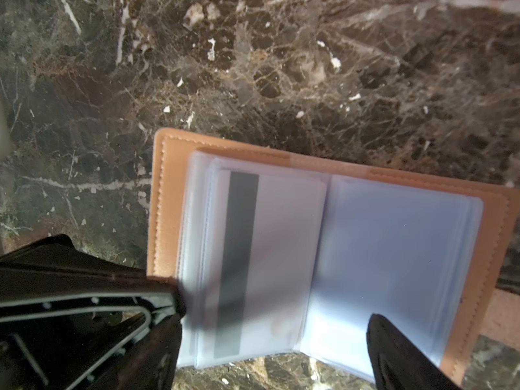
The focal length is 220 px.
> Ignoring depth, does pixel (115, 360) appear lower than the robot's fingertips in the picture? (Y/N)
Y.
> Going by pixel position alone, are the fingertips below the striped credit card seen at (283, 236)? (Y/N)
Y.
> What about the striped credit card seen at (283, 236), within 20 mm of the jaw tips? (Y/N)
N.
